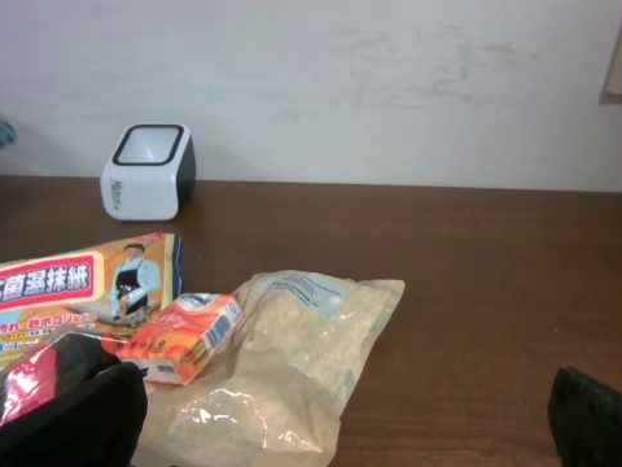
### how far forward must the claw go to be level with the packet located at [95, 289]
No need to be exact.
0.22 metres

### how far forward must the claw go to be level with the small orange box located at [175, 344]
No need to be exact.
0.15 metres

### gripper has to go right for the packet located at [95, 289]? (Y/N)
N

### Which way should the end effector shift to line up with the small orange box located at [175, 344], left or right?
left

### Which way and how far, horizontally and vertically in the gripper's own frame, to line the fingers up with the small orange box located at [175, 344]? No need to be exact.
0.11 metres left, then 0.11 metres down

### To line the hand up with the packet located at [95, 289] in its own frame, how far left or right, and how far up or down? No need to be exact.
0.21 metres left, then 0.11 metres down

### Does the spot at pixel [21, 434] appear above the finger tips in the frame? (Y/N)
N

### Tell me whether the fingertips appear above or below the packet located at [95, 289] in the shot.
below

